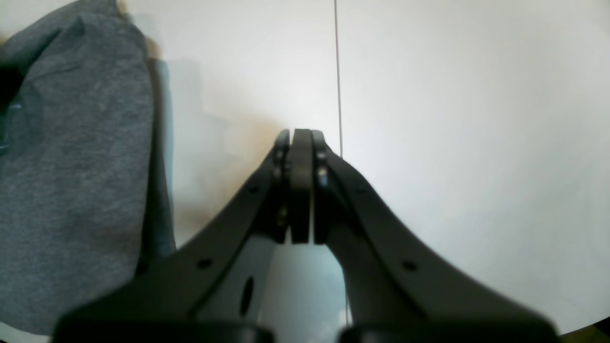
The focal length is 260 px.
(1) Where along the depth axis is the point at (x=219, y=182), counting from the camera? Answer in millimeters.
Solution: Approx. 190 mm
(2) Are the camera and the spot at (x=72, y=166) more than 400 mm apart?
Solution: No
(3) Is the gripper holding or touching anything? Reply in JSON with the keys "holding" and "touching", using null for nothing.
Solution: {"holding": null, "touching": null}
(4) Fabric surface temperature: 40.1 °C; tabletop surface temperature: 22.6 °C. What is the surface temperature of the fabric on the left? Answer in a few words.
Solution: 40.1 °C
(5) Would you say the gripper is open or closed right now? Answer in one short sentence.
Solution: The gripper looks nearly closed, with just a narrow gap between its fingers.
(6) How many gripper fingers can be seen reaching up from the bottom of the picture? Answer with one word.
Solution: Two
